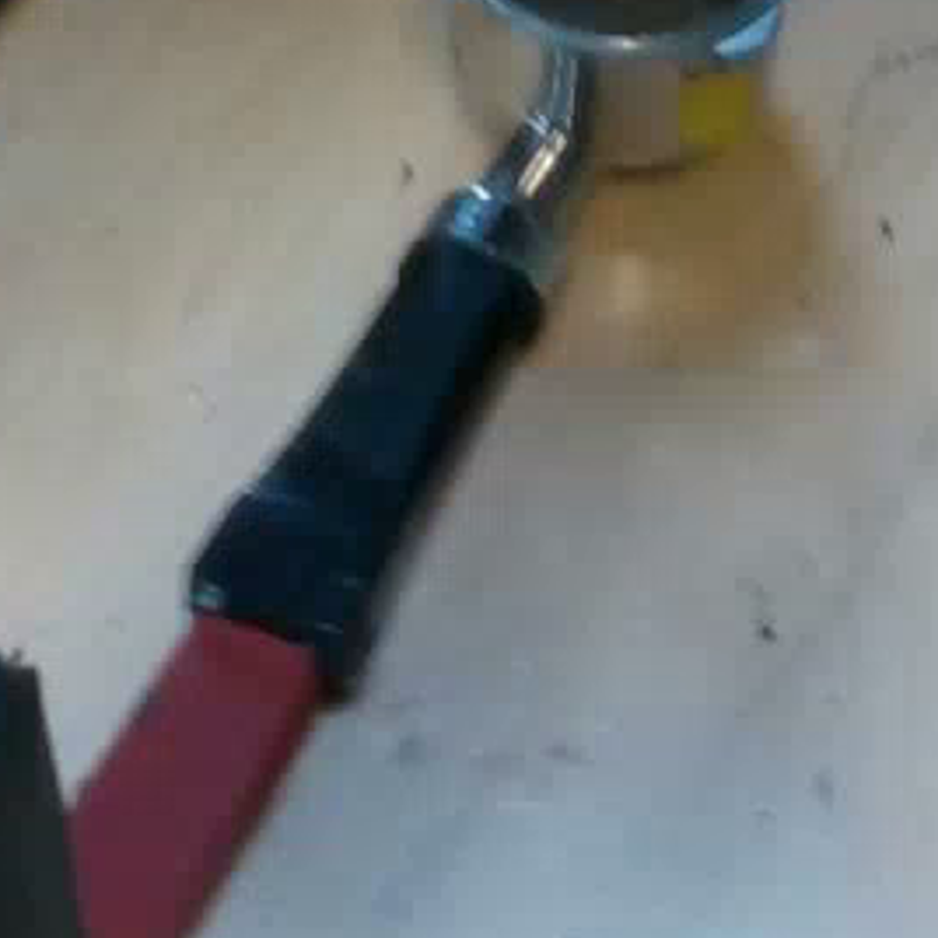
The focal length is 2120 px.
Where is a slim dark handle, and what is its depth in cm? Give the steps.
Position in the image: (309, 537)
Edges: (270, 628), (474, 249)
Size in the image = √((474 − 270)² + (628 − 249)²) = 430 px
Actual size ≈ 6.9 cm
Distance from the camera = focal length × actual size ÷ size in the image = 2120 × 6.9 ÷ 430 = 34.0 cm
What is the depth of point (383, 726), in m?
0.32
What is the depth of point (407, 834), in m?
0.31
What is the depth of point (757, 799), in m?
0.32
